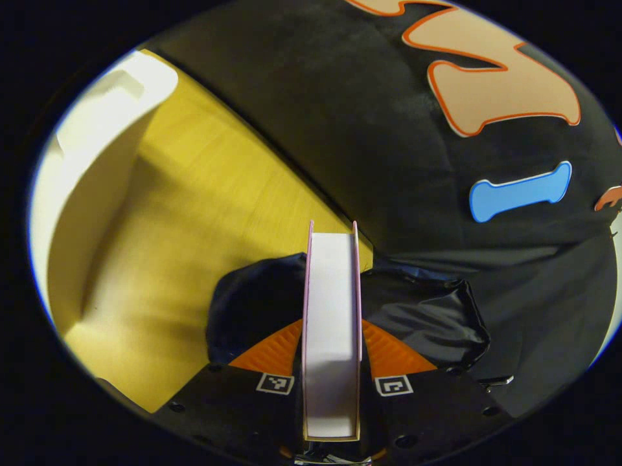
the pink-covered book at x=332, y=304 camera depth ... 0.116 m
camera-to-yellow table at x=199, y=213 distance ... 0.263 m
farther from lens, the point at x=442, y=199 or the point at x=303, y=90 ... The point at x=442, y=199
dist the pink-covered book at x=332, y=304 to the yellow table at x=199, y=213 ... 0.239 m
the point at x=233, y=210 z-depth ... 0.307 m
measured depth of the point at x=341, y=93 ... 0.227 m
the point at x=202, y=355 z distance from camera ... 0.198 m
the point at x=171, y=204 camera range ... 0.232 m
